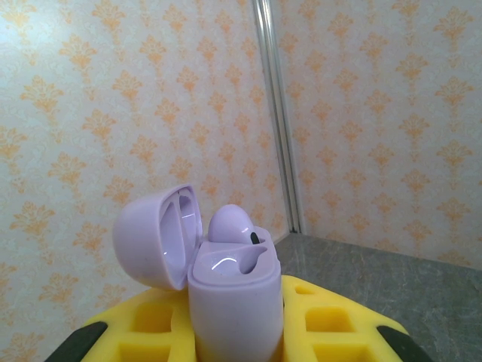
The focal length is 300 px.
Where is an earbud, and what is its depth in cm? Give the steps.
Position in the image: (231, 225)
Endpoints: (210, 222), (253, 225)
Apparent size = √((253 - 210)² + (225 - 222)²) = 43 px
Actual size ≈ 1.2 cm
Distance = focal length · actual size / apparent size = 300 · 1.2 / 43 = 8.4 cm
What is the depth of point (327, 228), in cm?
87.0
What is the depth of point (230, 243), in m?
0.079
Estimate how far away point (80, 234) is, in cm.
51.0
